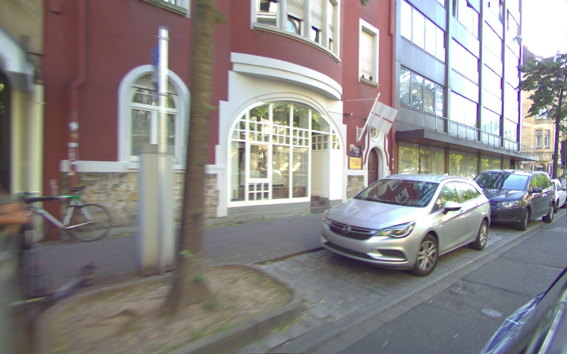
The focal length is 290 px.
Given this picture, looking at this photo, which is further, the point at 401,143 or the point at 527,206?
the point at 401,143

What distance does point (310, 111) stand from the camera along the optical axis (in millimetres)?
9580

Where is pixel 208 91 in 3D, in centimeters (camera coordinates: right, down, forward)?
(-73, -81, 300)

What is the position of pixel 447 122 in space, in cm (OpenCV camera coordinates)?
(980, -287, 1714)

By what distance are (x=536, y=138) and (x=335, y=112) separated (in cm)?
4646

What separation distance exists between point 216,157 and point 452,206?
207 inches

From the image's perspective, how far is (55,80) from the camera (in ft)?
17.5

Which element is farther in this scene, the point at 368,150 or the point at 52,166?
the point at 368,150

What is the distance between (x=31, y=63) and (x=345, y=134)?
9.26m

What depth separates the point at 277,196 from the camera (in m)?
8.90

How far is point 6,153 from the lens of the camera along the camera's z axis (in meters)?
4.98

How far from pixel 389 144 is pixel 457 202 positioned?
8.32 m

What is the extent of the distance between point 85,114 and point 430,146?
1547 centimetres

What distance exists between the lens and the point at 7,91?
496 cm

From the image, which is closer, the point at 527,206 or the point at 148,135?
the point at 148,135

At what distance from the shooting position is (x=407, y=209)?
4.51 m

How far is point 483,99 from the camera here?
68.9 feet

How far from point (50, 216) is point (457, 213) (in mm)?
7099

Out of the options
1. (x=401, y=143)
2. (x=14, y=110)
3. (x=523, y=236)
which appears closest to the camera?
(x=14, y=110)

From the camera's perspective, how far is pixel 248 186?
26.4 ft

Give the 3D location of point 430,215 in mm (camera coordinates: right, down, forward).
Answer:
(2334, 617, 4531)

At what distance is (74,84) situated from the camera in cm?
538

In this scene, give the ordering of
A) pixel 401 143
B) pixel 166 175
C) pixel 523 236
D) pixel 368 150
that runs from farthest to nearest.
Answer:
pixel 401 143 > pixel 368 150 > pixel 523 236 > pixel 166 175
